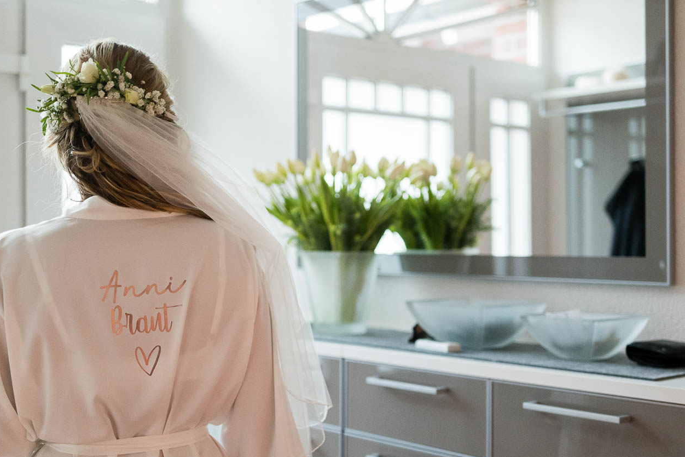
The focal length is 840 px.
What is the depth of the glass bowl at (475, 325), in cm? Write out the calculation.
Opposite edges: (407, 306), (545, 306)
Actual size ≈ 33.8 cm
Apparent size = 545 - 407 = 138 px
Distance = focal length · actual size / apparent size = 840 · 33.8 / 138 = 205.7 cm
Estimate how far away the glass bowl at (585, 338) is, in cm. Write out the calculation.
Opposite edges: (523, 319), (644, 327)
Actual size ≈ 26.4 cm
Apparent size = √((644 - 523)² + (327 - 319)²) = 121 px
Distance = focal length · actual size / apparent size = 840 · 26.4 / 121 = 183.3 cm
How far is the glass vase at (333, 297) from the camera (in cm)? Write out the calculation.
Opposite edges: (337, 251), (337, 334)
Actual size ≈ 23.8 cm
Apparent size = 334 - 251 = 83 px
Distance = focal length · actual size / apparent size = 840 · 23.8 / 83 = 240.9 cm
